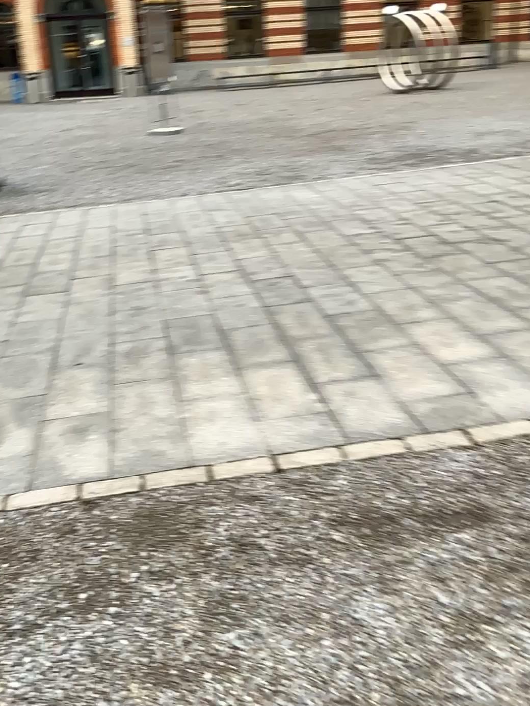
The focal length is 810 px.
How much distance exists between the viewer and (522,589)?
2.28 meters

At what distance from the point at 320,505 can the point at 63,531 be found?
2.78 ft

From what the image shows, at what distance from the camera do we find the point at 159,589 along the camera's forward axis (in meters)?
2.36

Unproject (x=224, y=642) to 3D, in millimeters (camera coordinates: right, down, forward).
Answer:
(-105, 742, 2137)

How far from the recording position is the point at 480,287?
15.4ft

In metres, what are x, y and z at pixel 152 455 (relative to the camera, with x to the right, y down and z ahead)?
(-0.43, 0.39, 3.12)

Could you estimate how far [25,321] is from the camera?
15.5 feet

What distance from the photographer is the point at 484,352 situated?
3.82 metres

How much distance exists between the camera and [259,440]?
10.4ft

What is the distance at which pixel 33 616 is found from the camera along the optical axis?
2287 mm

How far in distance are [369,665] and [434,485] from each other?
2.90 feet

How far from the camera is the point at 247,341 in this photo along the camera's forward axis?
419cm

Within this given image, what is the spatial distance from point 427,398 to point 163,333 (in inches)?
62.4

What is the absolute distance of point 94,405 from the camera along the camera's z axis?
3.58m

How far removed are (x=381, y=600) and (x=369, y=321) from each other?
2.23m

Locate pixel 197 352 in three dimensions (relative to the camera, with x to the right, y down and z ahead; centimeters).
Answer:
(-34, 0, 410)
